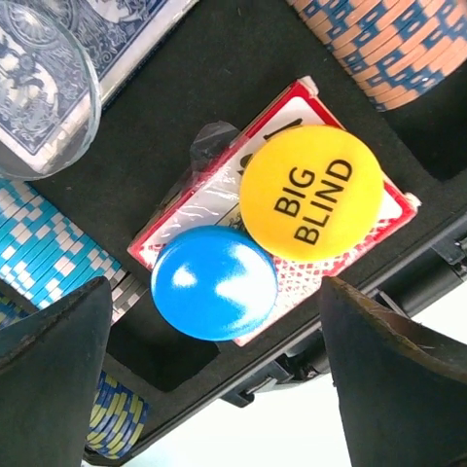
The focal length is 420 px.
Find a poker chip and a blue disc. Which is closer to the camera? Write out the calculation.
Poker chip: pixel (401, 43), depth ≈ 12.4 cm
Blue disc: pixel (215, 272), depth ≈ 15.9 cm
Comparison: 12.4 < 15.9
Answer: poker chip
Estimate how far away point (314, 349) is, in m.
0.231
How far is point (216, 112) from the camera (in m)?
0.151
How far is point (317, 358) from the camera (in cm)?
22.9
